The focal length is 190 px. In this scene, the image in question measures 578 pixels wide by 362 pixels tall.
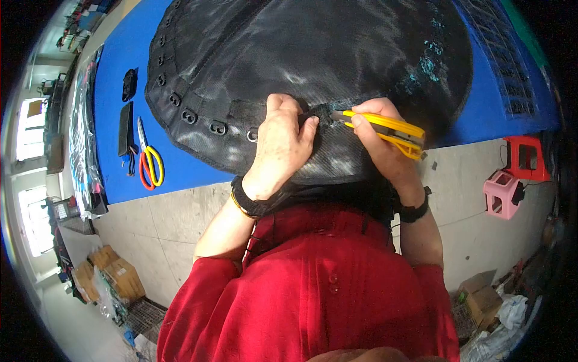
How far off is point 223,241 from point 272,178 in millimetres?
140

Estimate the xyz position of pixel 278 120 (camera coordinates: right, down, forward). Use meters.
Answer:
(-0.011, -0.075, 0.241)

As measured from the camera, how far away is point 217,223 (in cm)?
28.4

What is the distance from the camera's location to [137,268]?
1.639 m

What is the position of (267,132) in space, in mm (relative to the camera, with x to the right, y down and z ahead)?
(-27, -61, 250)

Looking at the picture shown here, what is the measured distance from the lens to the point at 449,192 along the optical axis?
84.3 centimetres

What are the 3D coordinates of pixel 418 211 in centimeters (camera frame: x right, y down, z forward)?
(21.9, 5.8, 24.7)

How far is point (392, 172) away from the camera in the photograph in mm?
228

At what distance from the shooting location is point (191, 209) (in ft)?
4.160

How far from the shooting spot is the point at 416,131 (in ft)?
0.562

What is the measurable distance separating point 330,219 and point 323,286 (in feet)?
0.661

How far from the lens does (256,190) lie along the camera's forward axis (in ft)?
0.827

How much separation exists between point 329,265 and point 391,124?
0.186 meters

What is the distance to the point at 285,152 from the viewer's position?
0.793ft

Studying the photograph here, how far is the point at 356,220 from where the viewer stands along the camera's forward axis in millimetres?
358

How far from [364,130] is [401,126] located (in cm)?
5.3
